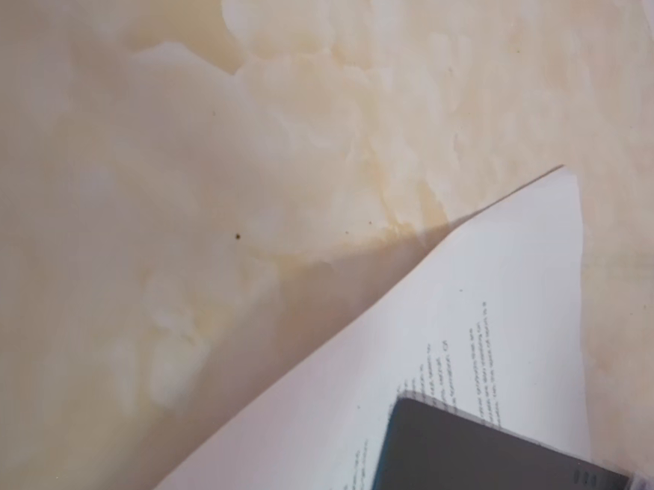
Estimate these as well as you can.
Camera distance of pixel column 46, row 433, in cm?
9.2 cm.
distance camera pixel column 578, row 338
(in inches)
11.6 in.
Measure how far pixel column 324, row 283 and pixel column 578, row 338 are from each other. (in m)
0.209 m.
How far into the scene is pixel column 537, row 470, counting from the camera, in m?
0.254 m.
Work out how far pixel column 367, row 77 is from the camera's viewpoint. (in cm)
16.4 cm.
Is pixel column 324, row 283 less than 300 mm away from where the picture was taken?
Yes.
